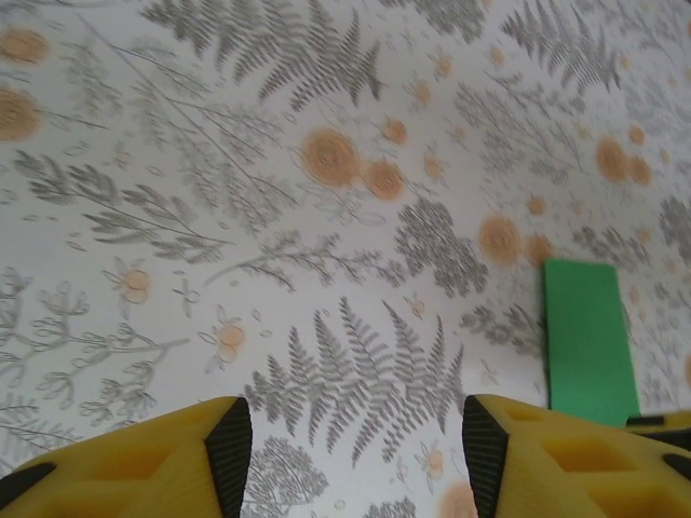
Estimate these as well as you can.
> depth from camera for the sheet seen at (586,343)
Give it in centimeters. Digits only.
34.5
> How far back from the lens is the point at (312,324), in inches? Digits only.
10.1
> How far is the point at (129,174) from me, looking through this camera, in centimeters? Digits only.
22.8
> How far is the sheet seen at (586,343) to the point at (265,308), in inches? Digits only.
10.5
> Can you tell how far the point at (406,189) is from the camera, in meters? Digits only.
0.300
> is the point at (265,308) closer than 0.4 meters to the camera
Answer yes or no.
yes
